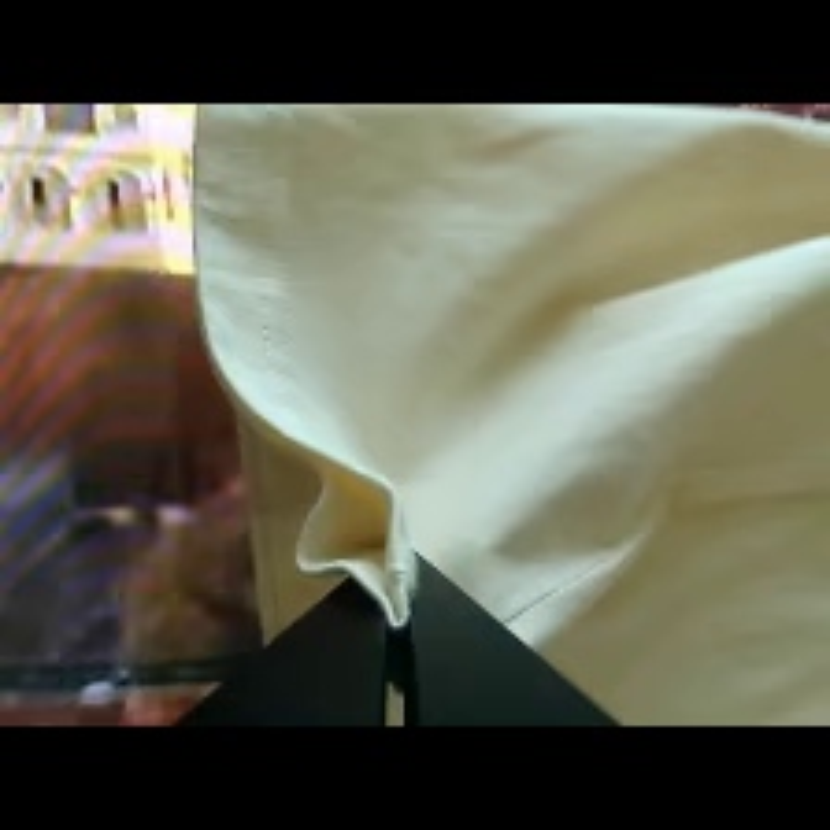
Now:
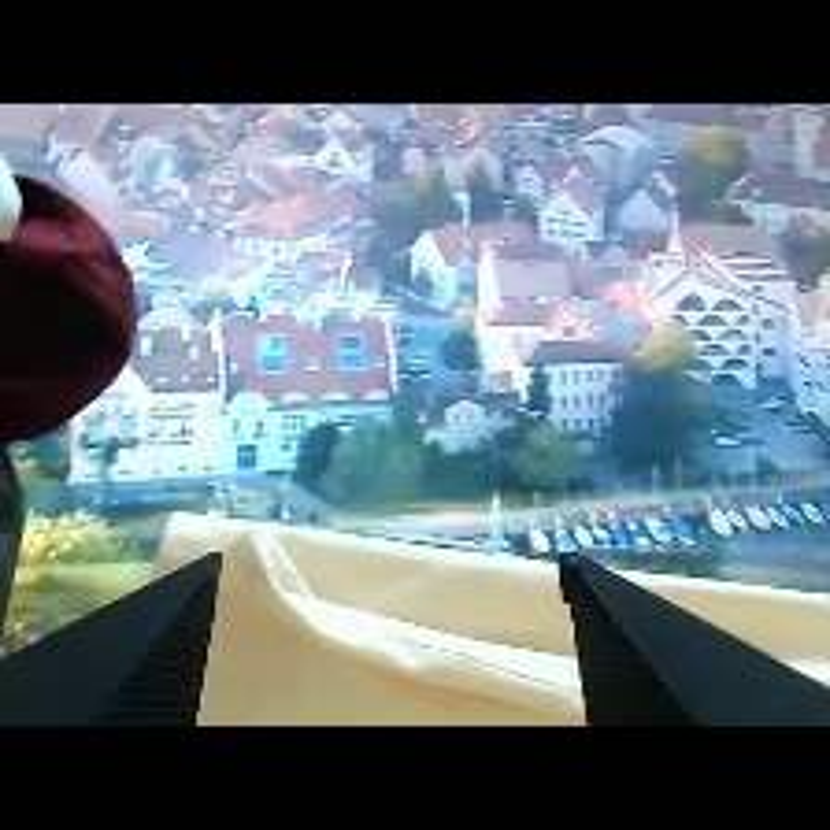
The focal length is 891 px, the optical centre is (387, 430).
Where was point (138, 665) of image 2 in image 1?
on the gripper
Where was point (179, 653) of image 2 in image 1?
on the gripper
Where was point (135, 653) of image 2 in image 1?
on the gripper
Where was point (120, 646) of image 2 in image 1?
on the gripper
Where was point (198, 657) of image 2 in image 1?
on the gripper
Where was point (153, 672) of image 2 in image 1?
on the gripper
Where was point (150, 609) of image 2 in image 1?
on the gripper
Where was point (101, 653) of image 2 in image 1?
on the gripper
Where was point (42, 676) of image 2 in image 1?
on the gripper
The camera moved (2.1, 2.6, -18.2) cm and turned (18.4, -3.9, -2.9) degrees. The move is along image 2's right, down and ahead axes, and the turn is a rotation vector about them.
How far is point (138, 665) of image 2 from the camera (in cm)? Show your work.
Same point in image 1: it moves with the camera, so can't triangulate
Estimated depth ≈ 10.2 cm
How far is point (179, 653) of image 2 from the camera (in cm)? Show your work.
Same point in image 1: it moves with the camera, so can't triangulate
Estimated depth ≈ 11.6 cm
